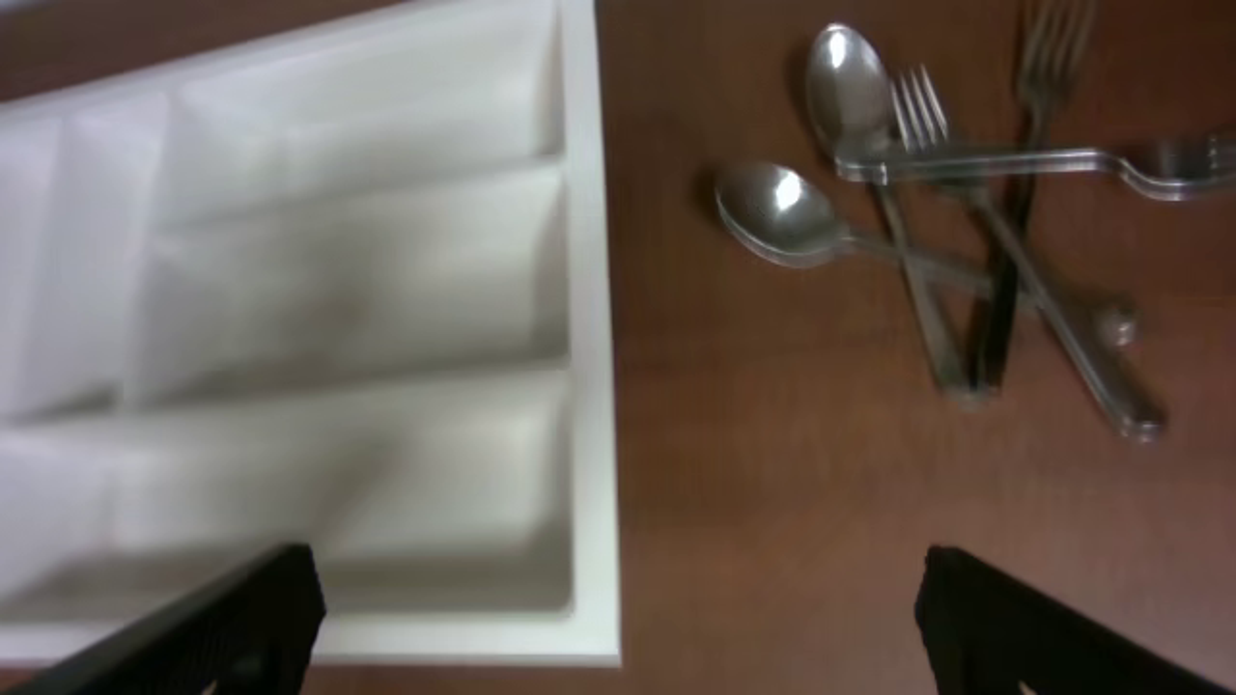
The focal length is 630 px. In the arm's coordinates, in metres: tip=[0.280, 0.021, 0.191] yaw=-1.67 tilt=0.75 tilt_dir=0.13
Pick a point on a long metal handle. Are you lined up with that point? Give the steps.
Long metal handle: pixel (1140, 421)
Spot straight below the gripper: (707, 549)
Error right in the image ≈ 0.182 m
Error up in the image ≈ 0.051 m
Image right, in the arm's axes = (cos(yaw), sin(yaw)) = (cos(-1.67), sin(-1.67)) = (-0.099, -0.995)
Image up, in the arm's axes = (-sin(yaw), cos(yaw)) = (0.995, -0.099)
Move = error right * image right + error up * image up = 0.182 * (-0.099, -0.995) + 0.051 * (0.995, -0.099) = (0.033, -0.186) m
Target = tip + move = (0.280, 0.021) + (0.033, -0.186) = (0.313, -0.165) m
Length of the move = sqrt(0.033^2 + (-0.186)^2) = 0.189 m
Lined up (within 0.02 m)? 0.189 >= 0.02, so no
